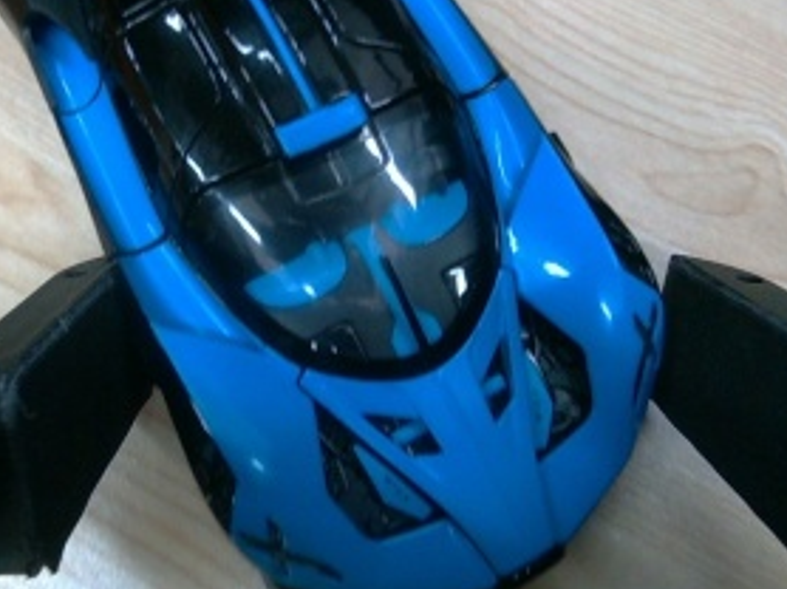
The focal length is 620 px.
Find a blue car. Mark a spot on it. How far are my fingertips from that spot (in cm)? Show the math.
Where the fingertips would meet: pixel (384, 292), depth: about 11.2 cm
Blue car: pixel (389, 276), depth: about 7.2 cm
Ahead = object depth - fingertip depth = 7.2 - 11.2 = -4.0 cm
Right of the fingertips: about -0.3 cm
Down from the fingertips: about -0.4 cm
Straight-line distance = sqrt(ahead^2 + right^2 + down^2) = sqrt((-4.0)^2 + (-0.3)^2 + (-0.4)^2) = 4.0 cm
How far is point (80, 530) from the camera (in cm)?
9.4
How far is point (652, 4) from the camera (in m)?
0.124
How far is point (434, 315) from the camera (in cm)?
7.2
